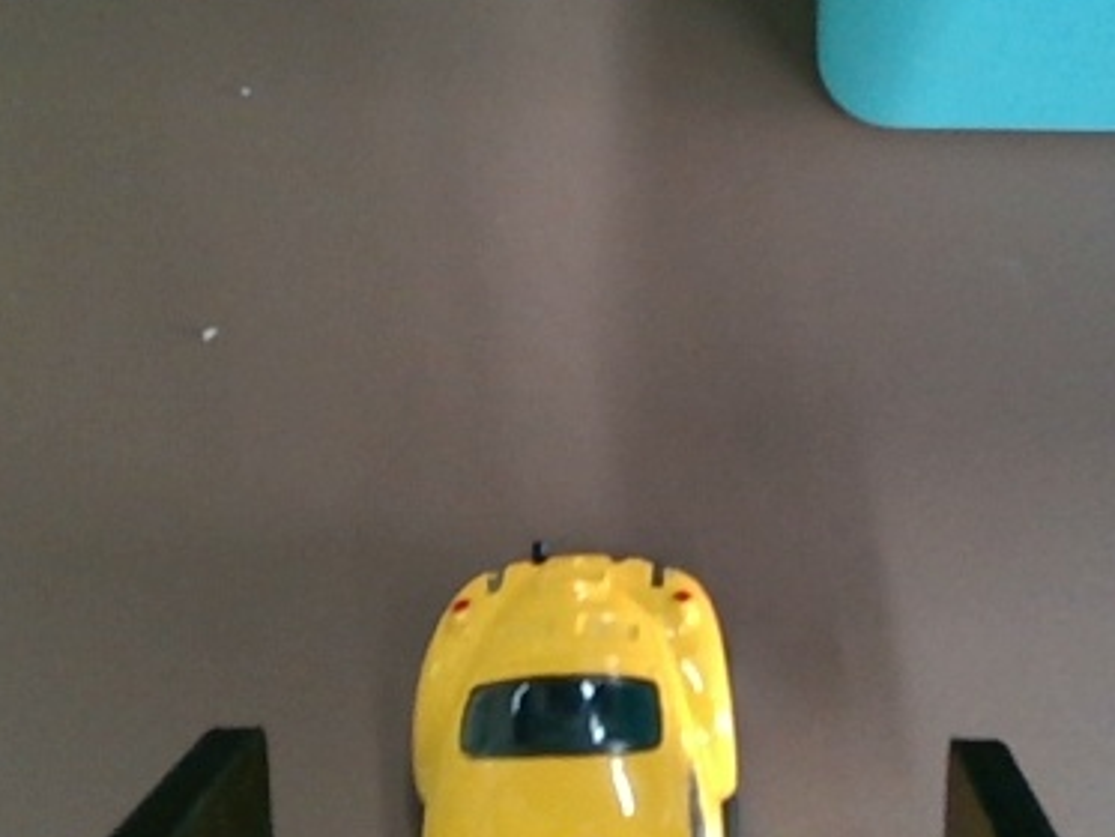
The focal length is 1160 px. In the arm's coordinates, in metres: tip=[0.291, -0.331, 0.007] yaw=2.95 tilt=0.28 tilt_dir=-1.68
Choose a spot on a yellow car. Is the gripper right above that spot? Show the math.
Yellow car: at (578, 772)
Going straight down, the gripper lands at: (618, 763)
Offset right in the picture ≈ -0.004 m
Offset up in the picture ≈ 0.002 m
Picture right, in the arm's axes = (cos(yaw), sin(yaw)) = (cos(2.95), sin(2.95)) = (-0.982, 0.190)
Picture up, in the arm's axes = (-sin(yaw), cos(yaw)) = (-0.190, -0.982)
Move = offset right * picture right + offset up * picture up = -0.004 * (-0.982, 0.190) + 0.002 * (-0.190, -0.982) = (0.004, -0.003) m
New position = tip + move = (0.291, -0.331) + (0.004, -0.003) = (0.295, -0.334) m
Distance to move = sqrt(0.004^2 + (-0.003)^2) = 0.005 m
Lined up (within 0.02 m)? 0.005 < 0.02, so yes
